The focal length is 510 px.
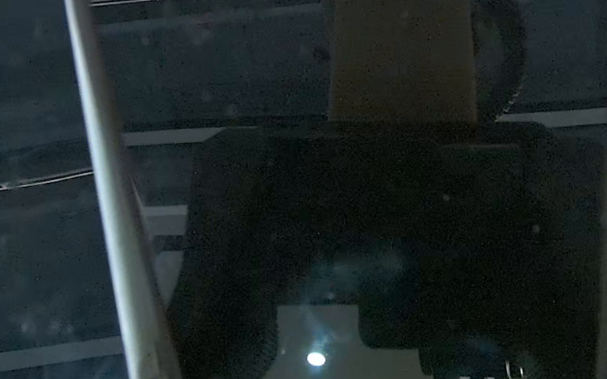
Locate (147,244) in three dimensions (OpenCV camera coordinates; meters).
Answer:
(-0.028, 0.009, 0.105)

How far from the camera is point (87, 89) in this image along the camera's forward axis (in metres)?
0.093

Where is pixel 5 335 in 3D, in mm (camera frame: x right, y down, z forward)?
(-51, 23, 107)

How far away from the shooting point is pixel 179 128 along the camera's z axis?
0.100 meters

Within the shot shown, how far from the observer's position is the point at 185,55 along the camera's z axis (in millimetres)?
97

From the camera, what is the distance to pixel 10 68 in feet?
0.305

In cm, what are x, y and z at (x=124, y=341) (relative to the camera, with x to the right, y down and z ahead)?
(-3.1, 2.5, 10.5)

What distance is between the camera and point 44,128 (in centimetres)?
9.6

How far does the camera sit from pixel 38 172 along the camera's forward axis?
0.322 ft

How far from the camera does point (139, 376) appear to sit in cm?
10.8

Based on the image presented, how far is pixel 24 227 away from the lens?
0.101m

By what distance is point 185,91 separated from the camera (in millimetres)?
98
